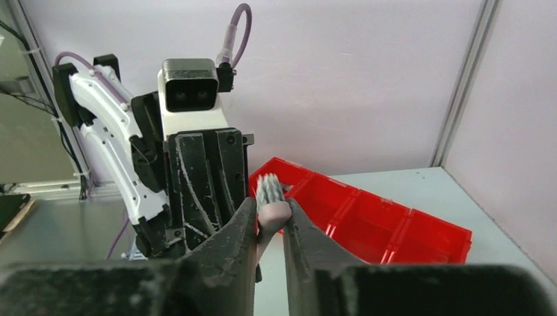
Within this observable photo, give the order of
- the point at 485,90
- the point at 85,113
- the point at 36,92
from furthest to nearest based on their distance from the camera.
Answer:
the point at 485,90 → the point at 36,92 → the point at 85,113

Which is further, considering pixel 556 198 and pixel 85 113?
pixel 556 198

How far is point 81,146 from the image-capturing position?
816 millimetres

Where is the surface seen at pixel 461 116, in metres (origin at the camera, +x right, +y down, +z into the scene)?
(0.504, -0.114, 0.893)

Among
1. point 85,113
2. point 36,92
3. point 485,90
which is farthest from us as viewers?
point 485,90

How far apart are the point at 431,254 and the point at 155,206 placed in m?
0.572

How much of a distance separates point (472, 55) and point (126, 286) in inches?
38.18

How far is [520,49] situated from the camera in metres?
0.702

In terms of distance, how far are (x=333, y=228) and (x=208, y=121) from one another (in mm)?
445

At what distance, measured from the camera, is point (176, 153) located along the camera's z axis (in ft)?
0.858

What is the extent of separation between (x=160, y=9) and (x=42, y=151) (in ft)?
1.696

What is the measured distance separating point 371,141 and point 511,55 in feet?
1.233

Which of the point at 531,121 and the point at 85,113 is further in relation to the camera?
the point at 531,121

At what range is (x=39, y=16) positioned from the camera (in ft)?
2.182

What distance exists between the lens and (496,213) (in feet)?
2.574

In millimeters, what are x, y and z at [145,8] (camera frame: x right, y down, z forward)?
(-284, -318, 682)

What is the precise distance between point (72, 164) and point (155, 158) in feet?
1.999

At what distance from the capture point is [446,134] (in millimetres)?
939

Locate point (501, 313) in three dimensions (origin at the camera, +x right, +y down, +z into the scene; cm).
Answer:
(2.2, 1.5, 3.2)

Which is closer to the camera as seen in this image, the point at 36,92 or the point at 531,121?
the point at 531,121

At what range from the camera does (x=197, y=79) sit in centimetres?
25.2

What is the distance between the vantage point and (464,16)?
0.779 m

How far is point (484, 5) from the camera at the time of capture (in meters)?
0.765
